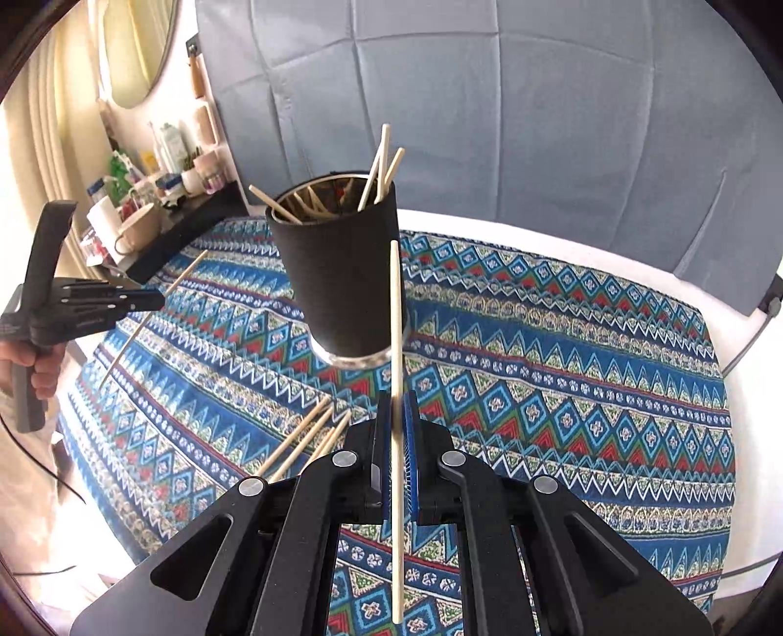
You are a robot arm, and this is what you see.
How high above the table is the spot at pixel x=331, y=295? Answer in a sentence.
Its height is 94 mm.
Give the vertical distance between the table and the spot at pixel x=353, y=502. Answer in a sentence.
Its height is 175 mm.
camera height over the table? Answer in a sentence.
It's 253 mm up.
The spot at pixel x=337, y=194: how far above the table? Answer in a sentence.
Its height is 140 mm.
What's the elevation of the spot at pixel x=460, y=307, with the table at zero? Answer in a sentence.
It's 0 mm up.
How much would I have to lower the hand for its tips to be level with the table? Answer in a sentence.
The tips are 132 mm up.
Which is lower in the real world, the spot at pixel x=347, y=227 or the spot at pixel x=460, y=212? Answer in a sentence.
The spot at pixel x=460, y=212 is lower.
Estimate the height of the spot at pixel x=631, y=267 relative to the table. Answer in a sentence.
It's 0 mm up.
